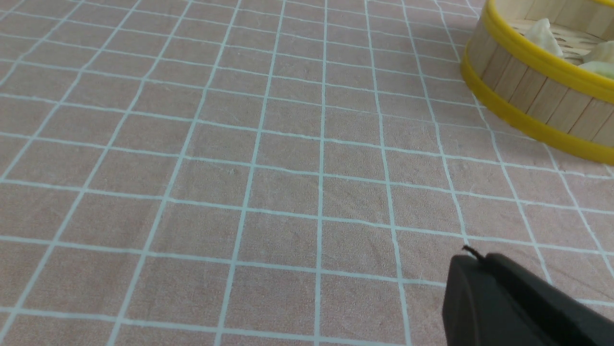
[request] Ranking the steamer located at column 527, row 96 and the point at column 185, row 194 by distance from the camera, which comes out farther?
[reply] the steamer located at column 527, row 96
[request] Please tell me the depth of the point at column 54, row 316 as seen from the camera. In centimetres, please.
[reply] around 20.7 centimetres
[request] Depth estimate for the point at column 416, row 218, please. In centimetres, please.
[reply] around 29.3 centimetres
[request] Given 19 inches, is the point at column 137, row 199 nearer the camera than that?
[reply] yes
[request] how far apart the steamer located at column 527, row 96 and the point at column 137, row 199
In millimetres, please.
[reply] around 323 millimetres
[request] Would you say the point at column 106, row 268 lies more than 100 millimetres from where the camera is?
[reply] yes
